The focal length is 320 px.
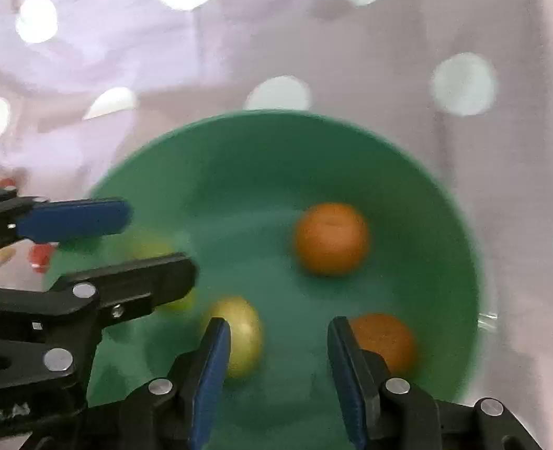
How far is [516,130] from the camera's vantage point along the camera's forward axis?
223mm

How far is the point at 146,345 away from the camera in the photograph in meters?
0.176

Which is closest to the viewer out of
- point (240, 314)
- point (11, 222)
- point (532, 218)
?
point (11, 222)

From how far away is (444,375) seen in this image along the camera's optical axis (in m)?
0.109

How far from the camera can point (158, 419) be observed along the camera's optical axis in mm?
62

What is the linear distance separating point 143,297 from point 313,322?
117 mm

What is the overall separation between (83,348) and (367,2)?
1.310 feet

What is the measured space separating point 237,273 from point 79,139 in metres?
0.253

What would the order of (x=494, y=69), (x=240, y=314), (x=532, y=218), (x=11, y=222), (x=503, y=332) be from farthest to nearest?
(x=494, y=69) → (x=532, y=218) → (x=503, y=332) → (x=240, y=314) → (x=11, y=222)

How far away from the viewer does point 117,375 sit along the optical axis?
152mm

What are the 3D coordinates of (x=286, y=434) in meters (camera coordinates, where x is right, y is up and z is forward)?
(0.005, -0.110, 0.145)

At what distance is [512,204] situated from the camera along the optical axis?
8.74 inches

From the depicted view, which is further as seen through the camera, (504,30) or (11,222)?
(504,30)

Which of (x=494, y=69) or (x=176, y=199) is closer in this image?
(x=176, y=199)

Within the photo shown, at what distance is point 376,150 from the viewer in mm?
171

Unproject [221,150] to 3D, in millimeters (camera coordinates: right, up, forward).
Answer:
(-35, 48, 202)

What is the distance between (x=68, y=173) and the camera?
30.8cm

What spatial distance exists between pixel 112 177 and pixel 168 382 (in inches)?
5.20

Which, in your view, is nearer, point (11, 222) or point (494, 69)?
point (11, 222)

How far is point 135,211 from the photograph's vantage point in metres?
0.189

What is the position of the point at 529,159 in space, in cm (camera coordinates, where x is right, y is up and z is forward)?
(22.3, 6.2, 21.7)

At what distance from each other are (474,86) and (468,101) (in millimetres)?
19
